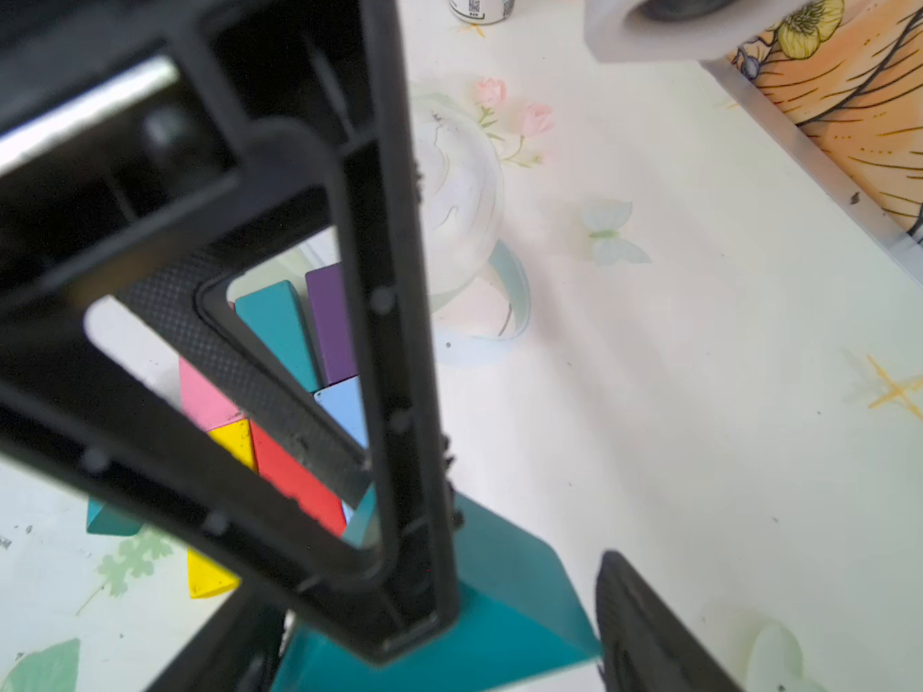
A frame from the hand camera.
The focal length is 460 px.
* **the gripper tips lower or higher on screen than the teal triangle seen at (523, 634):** Higher.
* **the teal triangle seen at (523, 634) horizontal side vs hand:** Right.
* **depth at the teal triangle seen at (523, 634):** 0.077 m.
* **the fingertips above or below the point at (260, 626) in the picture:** Above.
